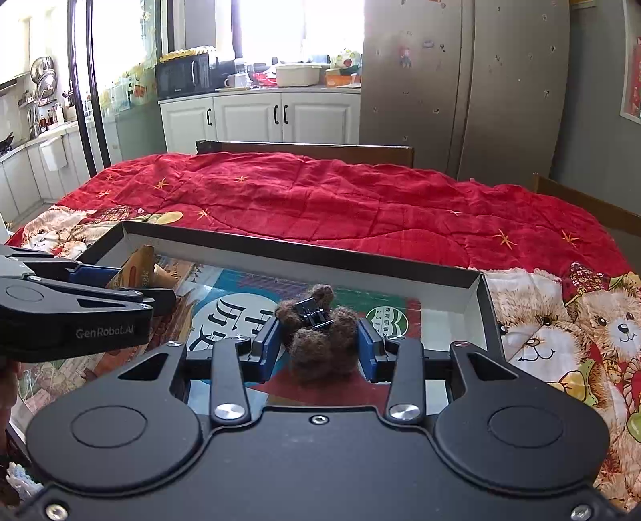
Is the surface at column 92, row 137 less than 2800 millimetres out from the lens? Yes
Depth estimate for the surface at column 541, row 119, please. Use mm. Looks like 919 millimetres.
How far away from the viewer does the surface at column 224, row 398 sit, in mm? The depth is 60 millimetres.
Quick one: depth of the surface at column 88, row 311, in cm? 9.0 centimetres, roughly.
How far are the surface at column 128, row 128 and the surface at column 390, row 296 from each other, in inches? Straight line: 85.2 inches.
